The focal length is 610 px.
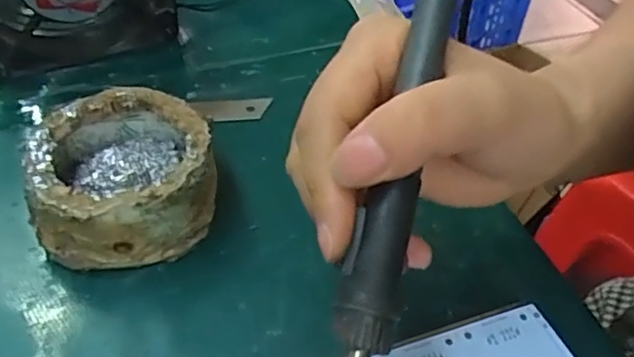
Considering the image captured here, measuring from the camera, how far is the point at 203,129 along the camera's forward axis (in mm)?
278

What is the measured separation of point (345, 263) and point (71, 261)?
0.145 metres

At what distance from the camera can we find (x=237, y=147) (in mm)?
330

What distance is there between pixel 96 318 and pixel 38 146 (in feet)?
0.273

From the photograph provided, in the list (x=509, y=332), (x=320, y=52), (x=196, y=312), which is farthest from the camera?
(x=320, y=52)

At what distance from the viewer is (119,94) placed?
0.295m

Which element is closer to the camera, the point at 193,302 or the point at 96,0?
the point at 193,302

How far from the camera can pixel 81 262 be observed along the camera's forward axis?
0.260 metres

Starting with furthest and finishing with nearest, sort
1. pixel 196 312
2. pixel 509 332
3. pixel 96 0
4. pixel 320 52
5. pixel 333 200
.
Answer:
pixel 320 52 → pixel 96 0 → pixel 196 312 → pixel 509 332 → pixel 333 200

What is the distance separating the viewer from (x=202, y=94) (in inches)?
14.03

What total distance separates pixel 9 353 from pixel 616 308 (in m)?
0.339

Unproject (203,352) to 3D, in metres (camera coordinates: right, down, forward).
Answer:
(-0.045, 0.069, 0.240)

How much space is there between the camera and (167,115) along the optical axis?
29.3 cm

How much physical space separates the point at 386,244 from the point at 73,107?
184mm

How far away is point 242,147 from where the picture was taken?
33.1cm

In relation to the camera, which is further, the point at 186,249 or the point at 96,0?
the point at 96,0

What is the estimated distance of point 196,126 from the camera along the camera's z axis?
278 millimetres

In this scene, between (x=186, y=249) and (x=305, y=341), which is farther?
(x=186, y=249)

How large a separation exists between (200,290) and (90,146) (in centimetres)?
10.3

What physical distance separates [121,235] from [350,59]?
0.128 meters

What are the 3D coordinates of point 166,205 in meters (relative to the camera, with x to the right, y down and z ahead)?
(-0.064, 0.012, 0.253)

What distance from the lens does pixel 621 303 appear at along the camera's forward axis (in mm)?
385

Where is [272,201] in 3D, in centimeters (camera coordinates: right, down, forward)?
(-2.3, 1.1, 30.5)
